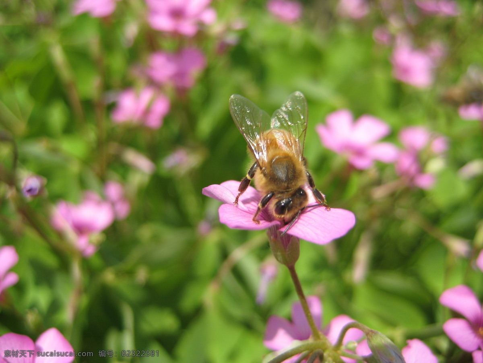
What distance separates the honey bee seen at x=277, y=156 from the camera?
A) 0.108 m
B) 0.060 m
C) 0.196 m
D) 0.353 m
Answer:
B
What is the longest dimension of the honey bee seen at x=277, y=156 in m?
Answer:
0.015 m.
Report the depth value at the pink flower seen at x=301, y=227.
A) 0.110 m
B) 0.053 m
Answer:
B
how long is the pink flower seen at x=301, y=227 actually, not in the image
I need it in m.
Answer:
0.015 m.
